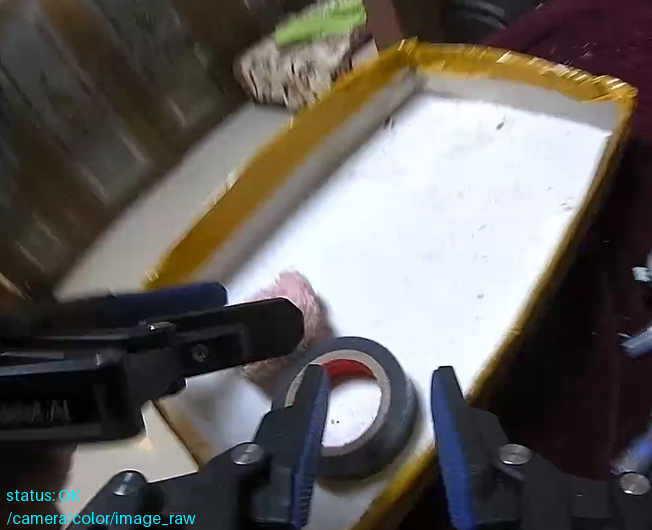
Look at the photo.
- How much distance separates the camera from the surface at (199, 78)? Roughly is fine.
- It's roughly 2.7 m from the lens.
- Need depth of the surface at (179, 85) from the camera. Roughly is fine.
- 2.6 m or so.
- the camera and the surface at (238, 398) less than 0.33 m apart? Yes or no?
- Yes.
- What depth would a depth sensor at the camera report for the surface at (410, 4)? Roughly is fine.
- The surface at (410, 4) sits about 1.1 m away.
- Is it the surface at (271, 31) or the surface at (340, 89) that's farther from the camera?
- I'd go with the surface at (271, 31).
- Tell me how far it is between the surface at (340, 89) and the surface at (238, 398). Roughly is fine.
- Just about 0.2 m.
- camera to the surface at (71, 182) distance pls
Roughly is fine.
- I'd estimate 2.5 m.
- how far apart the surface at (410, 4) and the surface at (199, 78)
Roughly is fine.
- approx 2.0 m
